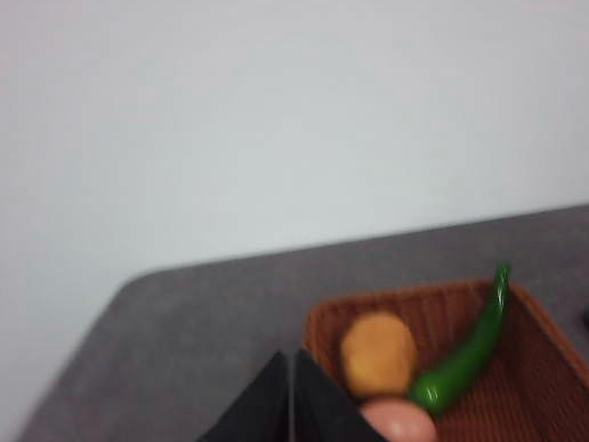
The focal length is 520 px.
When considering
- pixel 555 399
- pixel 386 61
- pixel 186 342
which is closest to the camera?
pixel 555 399

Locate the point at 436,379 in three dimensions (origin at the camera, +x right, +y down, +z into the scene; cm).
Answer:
(10.8, 12.1, 39.2)

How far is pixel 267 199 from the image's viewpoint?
2.441 feet

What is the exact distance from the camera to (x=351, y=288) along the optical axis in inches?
25.07

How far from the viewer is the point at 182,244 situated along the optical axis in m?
0.761

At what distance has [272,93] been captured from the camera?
2.273ft

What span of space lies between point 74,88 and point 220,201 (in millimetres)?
237

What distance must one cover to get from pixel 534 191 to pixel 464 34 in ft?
0.820

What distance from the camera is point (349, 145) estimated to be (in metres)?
0.722

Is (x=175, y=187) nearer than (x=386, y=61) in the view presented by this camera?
No

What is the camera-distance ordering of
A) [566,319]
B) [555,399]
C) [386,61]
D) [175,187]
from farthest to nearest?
[175,187], [386,61], [566,319], [555,399]

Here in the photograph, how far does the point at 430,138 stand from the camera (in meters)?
0.725

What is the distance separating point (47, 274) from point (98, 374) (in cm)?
28.2

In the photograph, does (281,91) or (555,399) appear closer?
(555,399)

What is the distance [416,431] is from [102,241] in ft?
1.824

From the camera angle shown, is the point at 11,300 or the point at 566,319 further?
the point at 11,300

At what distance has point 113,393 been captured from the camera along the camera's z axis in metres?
0.508

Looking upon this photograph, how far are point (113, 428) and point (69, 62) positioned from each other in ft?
1.496

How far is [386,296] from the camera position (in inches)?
18.71

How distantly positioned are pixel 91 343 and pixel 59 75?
0.340m

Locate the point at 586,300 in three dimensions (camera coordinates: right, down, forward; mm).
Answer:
(299, 82, 534)

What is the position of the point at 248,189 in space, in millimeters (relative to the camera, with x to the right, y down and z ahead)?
(-66, -45, 737)

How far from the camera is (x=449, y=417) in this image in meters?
0.395
